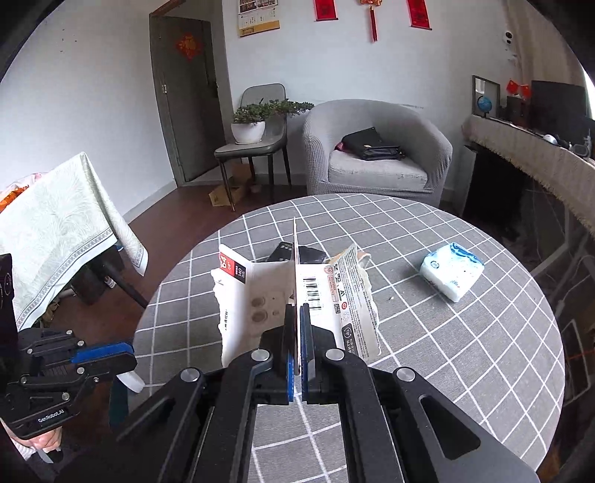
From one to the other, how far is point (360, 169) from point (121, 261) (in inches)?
55.86

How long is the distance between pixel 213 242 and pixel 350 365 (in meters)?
0.26

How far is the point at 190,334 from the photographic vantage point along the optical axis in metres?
0.18

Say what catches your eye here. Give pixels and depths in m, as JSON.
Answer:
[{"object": "soft blue-white tissue pack", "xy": [451, 275], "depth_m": 0.189}, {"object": "grey checked bench", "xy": [464, 334], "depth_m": 0.153}]

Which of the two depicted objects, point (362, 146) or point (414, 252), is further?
point (362, 146)

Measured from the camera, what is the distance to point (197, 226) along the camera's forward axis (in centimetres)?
139.9

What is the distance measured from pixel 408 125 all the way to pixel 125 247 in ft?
4.63

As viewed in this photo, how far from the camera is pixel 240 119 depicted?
3.719 ft

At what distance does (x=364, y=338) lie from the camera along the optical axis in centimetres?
11.7

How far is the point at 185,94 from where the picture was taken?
5.861ft

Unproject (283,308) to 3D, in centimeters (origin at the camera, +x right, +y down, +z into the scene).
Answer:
(-0.7, 3.2, 12.2)

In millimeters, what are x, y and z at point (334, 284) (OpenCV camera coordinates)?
(24, 21, 142)

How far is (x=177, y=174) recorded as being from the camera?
82.19 inches

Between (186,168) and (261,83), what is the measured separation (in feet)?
4.23

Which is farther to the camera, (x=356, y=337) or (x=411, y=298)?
(x=411, y=298)

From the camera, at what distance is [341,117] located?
3.931ft

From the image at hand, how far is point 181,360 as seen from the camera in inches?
6.37

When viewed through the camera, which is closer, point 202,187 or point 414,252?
point 414,252
